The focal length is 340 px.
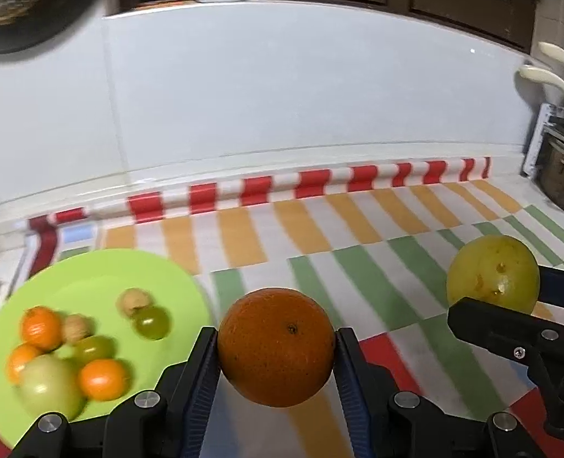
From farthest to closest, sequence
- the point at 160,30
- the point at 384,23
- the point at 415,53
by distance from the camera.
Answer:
the point at 415,53 > the point at 384,23 > the point at 160,30

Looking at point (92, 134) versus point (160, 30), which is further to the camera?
point (92, 134)

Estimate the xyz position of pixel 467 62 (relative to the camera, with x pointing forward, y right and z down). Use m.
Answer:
(0.422, 0.286, -0.262)

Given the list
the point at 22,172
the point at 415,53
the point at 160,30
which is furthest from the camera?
the point at 415,53

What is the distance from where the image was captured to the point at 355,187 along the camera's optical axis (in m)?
0.462

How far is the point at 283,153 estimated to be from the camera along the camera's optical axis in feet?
1.396

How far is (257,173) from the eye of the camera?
41.0 centimetres

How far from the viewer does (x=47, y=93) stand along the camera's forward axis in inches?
11.21

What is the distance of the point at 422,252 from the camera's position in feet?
1.181

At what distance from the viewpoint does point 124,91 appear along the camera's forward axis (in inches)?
12.57

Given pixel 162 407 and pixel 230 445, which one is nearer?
pixel 162 407

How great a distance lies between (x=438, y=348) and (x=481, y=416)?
0.073 metres

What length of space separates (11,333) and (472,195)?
0.632 meters

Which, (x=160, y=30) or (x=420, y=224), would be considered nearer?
(x=160, y=30)

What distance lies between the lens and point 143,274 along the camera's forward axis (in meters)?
0.297

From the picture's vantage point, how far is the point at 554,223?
402 mm

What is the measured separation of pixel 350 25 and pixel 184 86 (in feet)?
0.691

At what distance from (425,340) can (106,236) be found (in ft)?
1.189

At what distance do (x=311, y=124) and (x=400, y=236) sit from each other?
17.8cm

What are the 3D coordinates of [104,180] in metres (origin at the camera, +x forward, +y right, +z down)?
(0.368, -0.214, -0.062)

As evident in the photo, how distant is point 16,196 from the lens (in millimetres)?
330

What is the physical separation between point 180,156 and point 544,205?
0.616 m

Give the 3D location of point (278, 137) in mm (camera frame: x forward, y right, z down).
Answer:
(413, -5, -115)
